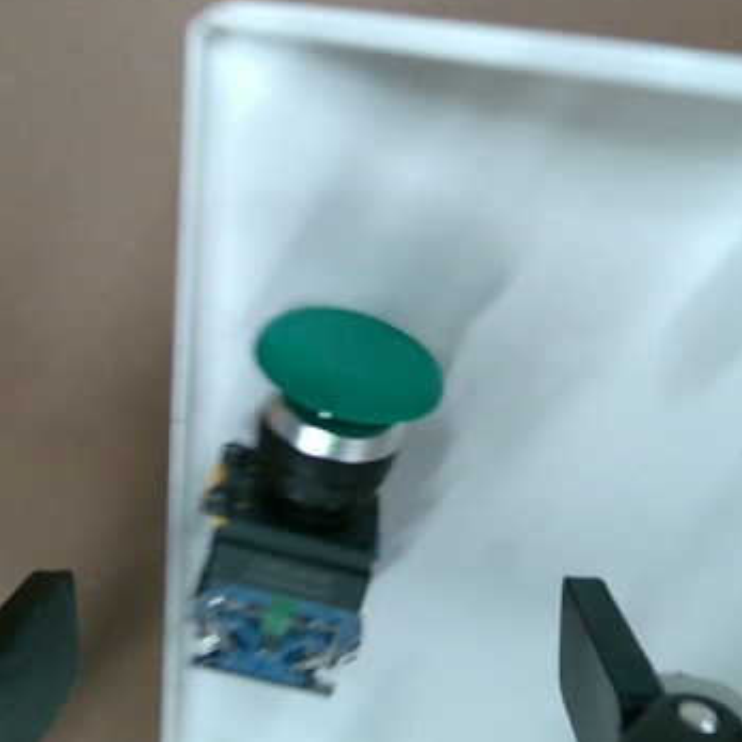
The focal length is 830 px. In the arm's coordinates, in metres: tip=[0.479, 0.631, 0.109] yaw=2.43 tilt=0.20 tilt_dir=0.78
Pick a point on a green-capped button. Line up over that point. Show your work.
Green-capped button: at (343, 366)
Where the gripper would land: (327, 577)
Gap right in the picture ≈ 0.004 m
Gap up in the picture ≈ 0.043 m
Picture right, in the arm's axes = (cos(yaw), sin(yaw)) = (cos(2.43), sin(2.43)) = (-0.757, 0.653)
Picture up, in the arm's axes = (-sin(yaw), cos(yaw)) = (-0.653, -0.757)
Move = gap right × picture right + gap up × picture up = 0.004 × (-0.757, 0.653) + 0.043 × (-0.653, -0.757) = (-0.031, -0.030) m
Goal = tip + move = (0.479, 0.631) + (-0.031, -0.030) = (0.448, 0.601) m
Distance to move = √((-0.031)² + (-0.030)²) = 0.043 m
Lined up before the move (within 0.02 m)? 0.043 ≥ 0.02, so no
